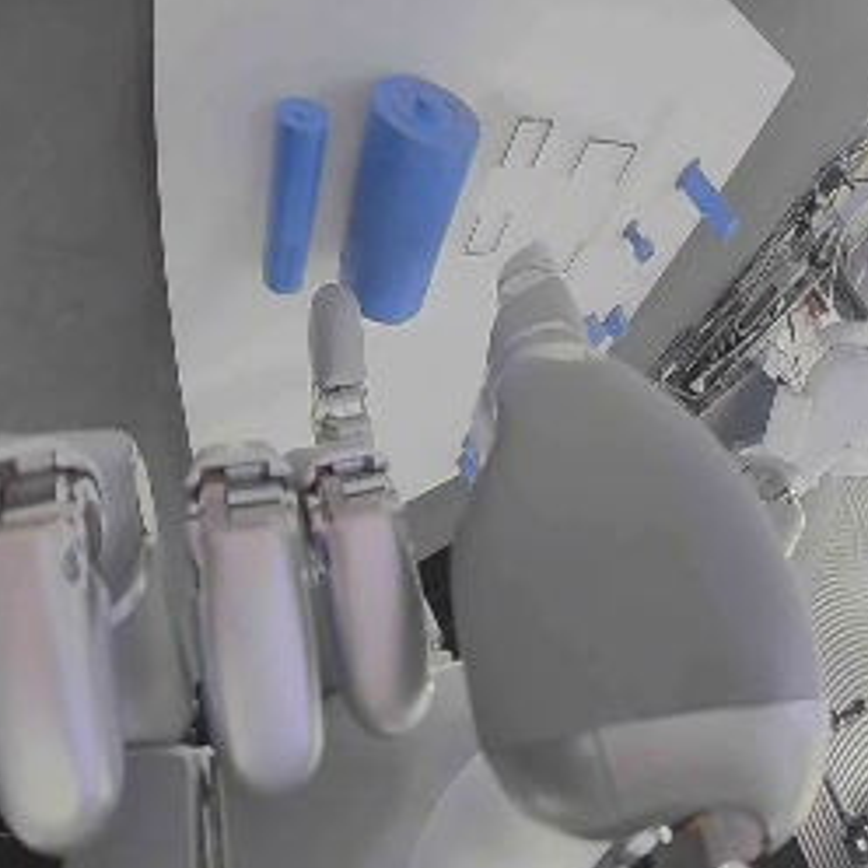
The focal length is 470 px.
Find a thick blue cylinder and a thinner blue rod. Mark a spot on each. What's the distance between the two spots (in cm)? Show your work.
Thick blue cylinder: at (404, 190), depth ≈ 12.2 cm
Thinner blue rod: at (292, 190), depth ≈ 12.1 cm
Gap across the image ≈ 3.1 cm
Depth gap = 12.2 - 12.1 = 0.1 cm
Total distance = √(gap across the image² + depth gap²) = √(3.1² + 0.1²) = 3.1 cm
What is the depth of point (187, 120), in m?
0.102
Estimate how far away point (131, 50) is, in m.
0.087
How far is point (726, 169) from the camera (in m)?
0.307
